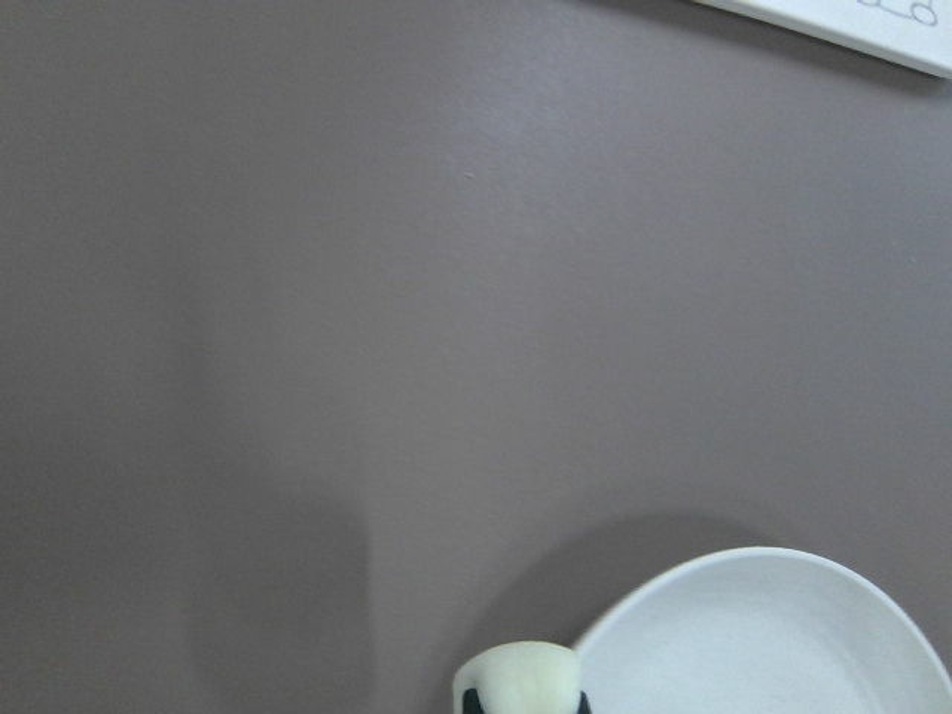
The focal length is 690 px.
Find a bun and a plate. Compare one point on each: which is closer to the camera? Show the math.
Bun: at (519, 676), depth: about 13.7 cm
Plate: at (772, 640), depth: about 25.9 cm
Comparison: 13.7 < 25.9
Answer: bun
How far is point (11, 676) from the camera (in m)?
0.186
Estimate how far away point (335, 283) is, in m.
0.236
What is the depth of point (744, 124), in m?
0.312
